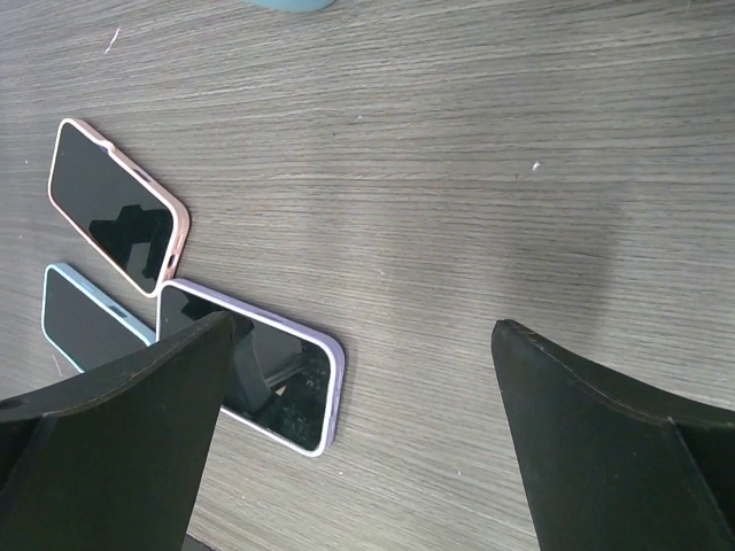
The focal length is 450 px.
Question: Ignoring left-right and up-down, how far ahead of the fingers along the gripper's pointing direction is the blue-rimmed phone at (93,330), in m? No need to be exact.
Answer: 0.11

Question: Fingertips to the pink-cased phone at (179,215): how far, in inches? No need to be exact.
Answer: 8

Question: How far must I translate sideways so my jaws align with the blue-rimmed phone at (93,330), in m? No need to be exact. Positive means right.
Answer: -0.22

